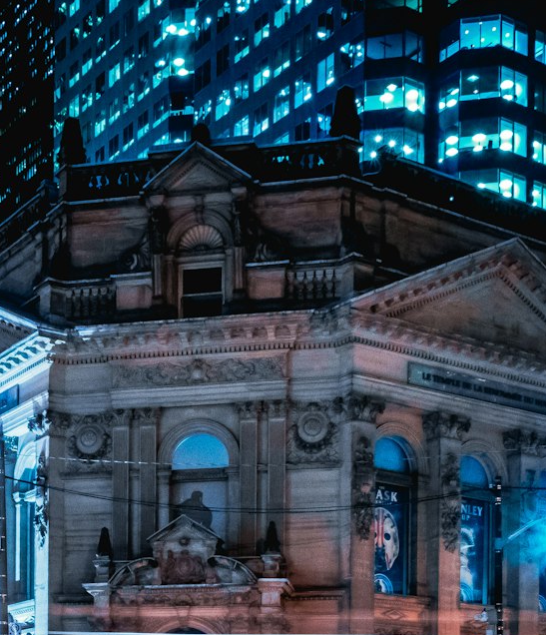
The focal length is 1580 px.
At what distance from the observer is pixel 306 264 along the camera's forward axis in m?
47.5

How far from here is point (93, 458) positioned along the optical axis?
4852 cm

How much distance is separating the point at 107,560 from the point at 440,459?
10.7 meters

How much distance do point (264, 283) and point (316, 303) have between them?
71.7 inches

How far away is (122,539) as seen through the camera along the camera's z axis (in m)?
47.4

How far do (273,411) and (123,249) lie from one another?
7.40m

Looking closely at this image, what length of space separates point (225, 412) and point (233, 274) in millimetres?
4200

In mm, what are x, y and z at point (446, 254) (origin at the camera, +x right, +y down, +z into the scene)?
(5542, -2015, 51048)

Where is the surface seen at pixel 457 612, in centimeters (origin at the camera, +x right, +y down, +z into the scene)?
(565, 902, 4830)

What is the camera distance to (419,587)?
47.9 metres

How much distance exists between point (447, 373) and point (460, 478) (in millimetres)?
3480

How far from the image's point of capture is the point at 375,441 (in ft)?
155

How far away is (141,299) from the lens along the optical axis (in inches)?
1918

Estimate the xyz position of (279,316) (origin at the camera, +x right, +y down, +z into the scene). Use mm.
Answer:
(203, -41, 46646)

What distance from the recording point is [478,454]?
51049mm

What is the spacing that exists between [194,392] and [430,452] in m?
7.56

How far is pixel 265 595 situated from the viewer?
45.2 meters

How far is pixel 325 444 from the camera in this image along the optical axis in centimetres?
4651
